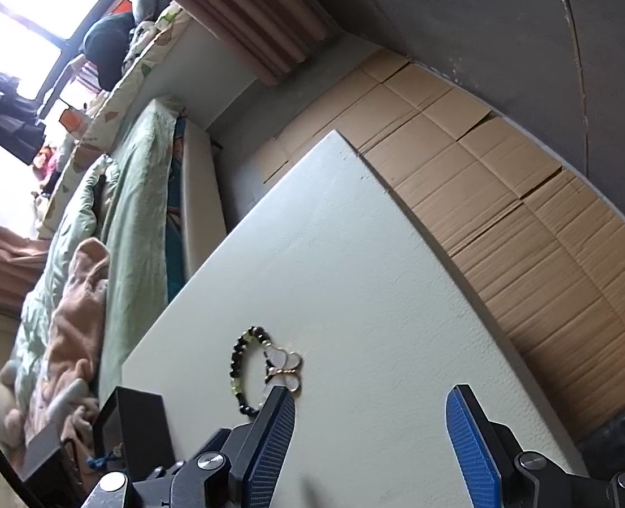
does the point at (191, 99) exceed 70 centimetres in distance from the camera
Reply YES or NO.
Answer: YES
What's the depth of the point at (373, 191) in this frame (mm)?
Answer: 256 millimetres
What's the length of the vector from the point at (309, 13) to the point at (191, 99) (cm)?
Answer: 70.1 centimetres
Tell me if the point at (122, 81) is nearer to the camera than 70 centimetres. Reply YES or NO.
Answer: NO
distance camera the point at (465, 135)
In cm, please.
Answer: 78.0 centimetres
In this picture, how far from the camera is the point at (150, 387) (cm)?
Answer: 37.8 centimetres
